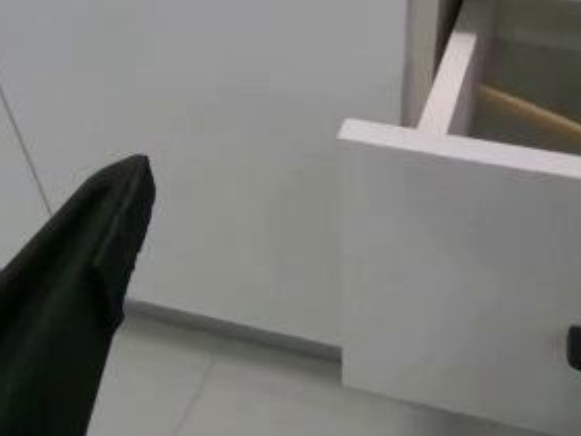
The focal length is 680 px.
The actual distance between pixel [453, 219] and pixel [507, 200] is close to 30 mm.
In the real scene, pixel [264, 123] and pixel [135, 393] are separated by 408 mm, point to point.
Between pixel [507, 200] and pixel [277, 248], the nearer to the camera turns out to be pixel [507, 200].
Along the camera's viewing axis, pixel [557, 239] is 310 mm out.
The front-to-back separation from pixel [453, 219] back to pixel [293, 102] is 214 mm.
